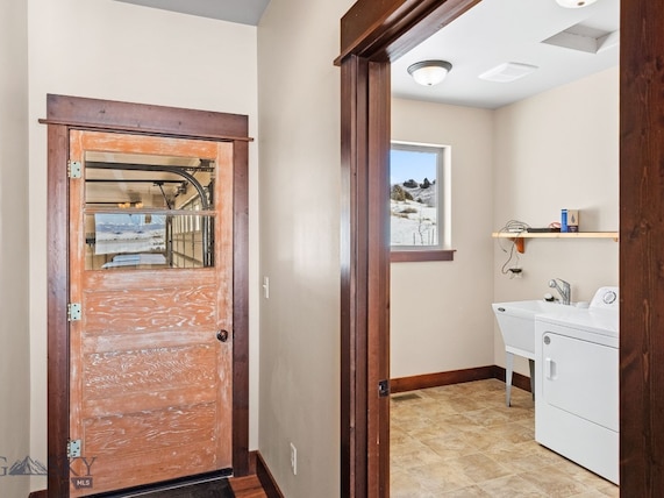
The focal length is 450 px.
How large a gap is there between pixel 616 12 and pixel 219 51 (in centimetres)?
219

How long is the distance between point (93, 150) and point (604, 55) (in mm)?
3146

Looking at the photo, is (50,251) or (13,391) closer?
(13,391)

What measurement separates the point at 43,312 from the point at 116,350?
417 millimetres

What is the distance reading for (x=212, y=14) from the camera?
103 inches

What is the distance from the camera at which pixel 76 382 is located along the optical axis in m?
2.42

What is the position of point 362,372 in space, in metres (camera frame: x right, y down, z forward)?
(0.10, 0.41, 1.51)

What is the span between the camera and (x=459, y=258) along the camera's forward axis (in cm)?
428

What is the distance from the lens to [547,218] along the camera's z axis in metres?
3.69

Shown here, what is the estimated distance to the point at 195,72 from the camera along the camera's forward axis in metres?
2.63

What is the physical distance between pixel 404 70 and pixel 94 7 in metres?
2.00

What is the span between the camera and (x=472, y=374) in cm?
435

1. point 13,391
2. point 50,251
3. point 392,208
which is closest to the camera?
point 13,391

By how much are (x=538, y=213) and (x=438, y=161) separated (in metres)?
1.02

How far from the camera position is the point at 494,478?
2620 millimetres

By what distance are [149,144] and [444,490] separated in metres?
2.55

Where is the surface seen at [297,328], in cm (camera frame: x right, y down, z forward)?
(-16, 37, 211)

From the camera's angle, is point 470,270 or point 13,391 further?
point 470,270

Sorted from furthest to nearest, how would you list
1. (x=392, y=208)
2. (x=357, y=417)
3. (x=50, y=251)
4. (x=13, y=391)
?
(x=392, y=208)
(x=50, y=251)
(x=13, y=391)
(x=357, y=417)

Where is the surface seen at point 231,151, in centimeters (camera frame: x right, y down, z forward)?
(-60, -58, 270)

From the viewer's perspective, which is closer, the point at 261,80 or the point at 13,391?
the point at 13,391

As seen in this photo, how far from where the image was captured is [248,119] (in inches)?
108

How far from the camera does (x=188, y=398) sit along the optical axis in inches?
104
